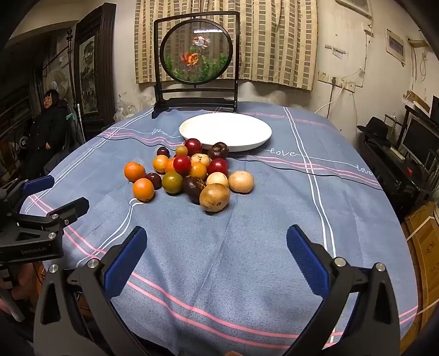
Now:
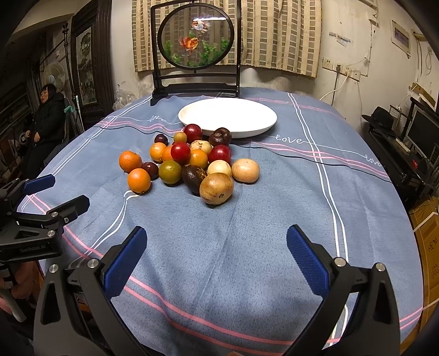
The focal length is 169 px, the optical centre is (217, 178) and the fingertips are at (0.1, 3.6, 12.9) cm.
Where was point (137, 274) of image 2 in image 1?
[142, 272]
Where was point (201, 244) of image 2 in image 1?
[200, 246]
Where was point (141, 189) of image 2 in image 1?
[146, 197]
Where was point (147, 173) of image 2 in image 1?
[151, 182]
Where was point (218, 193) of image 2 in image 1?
[216, 201]
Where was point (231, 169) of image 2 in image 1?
[228, 180]
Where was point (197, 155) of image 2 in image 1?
[197, 167]
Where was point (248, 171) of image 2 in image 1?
[243, 182]
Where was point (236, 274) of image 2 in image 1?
[231, 272]
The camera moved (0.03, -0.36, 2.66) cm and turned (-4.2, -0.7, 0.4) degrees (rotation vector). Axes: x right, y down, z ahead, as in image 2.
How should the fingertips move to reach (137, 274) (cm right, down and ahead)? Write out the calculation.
Same point in image 1: (142, 272)
Lens distortion: noticeable, but triangulation still works here
With the camera's turn undone = (142, 272) rotated by (4.2, 0.7, -0.4) degrees = (148, 256)
Parallax in y = 256 - 274 = -18 px
Pixels from centre = 256 - 178 = 78 px
Depth = (focal length * move down - pixels from centre * move ahead) / parallax = (169 * (-0.36) - 78 * 2.66) / (-18) = (-60.84 - 207.48) / (-18) = -268.32 / (-18) = 14.9 cm
Right of the camera: about -8.9 cm
Down from the camera: about 10.6 cm
From the fingertips = (right, down, depth) - fingertips = (-8.9, 10.6, 14.9) - (0.1, 3.6, 12.9) = (-9.0, 7.0, 2.0) cm
Between the fingers? no
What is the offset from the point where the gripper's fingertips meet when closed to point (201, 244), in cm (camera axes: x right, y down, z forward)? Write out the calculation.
Same point in image 1: (200, 246)
Lens distortion: small
With the camera's turn undone = (200, 246) rotated by (4.2, 0.7, -0.4) degrees = (203, 232)
Parallax in y = 232 - 244 = -12 px
Pixels from centre = 232 - 178 = 54 px
Depth = (focal length * move down - pixels from centre * move ahead) / parallax = (169 * (-0.36) - 54 * 2.66) / (-12) = (-60.84 - 143.64) / (-12) = -204.48 / (-12) = 17.0 cm
Right of the camera: about -1.7 cm
Down from the camera: about 7.0 cm
From the fingertips = (right, down, depth) - fingertips = (-1.7, 7.0, 17.0) - (0.1, 3.6, 12.9) = (-1.8, 3.4, 4.1) cm
Between the fingers? no
